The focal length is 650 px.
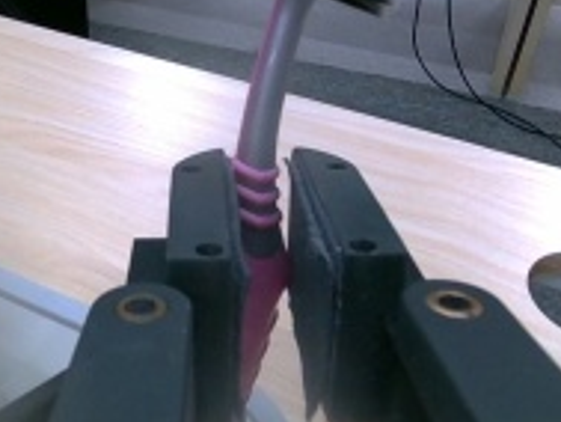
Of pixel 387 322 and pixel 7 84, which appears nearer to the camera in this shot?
pixel 387 322

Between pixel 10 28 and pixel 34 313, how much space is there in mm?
376

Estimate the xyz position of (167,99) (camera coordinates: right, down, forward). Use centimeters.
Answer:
(-7.4, -7.3, 41.4)

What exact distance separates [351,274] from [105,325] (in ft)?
0.097

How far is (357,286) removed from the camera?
0.080 m

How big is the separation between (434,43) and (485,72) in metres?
0.146

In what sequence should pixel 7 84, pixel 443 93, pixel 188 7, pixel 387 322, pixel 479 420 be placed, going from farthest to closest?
1. pixel 188 7
2. pixel 443 93
3. pixel 7 84
4. pixel 387 322
5. pixel 479 420

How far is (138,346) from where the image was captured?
6.4 centimetres

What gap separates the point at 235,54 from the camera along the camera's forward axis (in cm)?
177.8

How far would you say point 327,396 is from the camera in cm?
8.6

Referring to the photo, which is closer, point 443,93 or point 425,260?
point 425,260

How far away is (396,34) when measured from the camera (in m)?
1.673

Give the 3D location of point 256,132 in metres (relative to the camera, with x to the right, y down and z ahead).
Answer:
(-0.004, -0.013, 0.104)

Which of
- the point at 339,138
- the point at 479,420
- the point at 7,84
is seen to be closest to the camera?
the point at 479,420

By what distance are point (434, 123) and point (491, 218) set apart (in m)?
1.297

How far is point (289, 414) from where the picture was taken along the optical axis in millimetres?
267

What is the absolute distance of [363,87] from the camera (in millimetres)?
1700

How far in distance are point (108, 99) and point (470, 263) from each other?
0.791ft

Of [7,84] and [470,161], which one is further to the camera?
[7,84]

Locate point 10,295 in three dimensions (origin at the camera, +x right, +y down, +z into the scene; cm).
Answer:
(-7.1, 2.2, 16.4)

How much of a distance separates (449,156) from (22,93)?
0.900 ft

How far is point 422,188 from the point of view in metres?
0.363

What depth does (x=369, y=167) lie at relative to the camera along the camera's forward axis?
1.221 ft
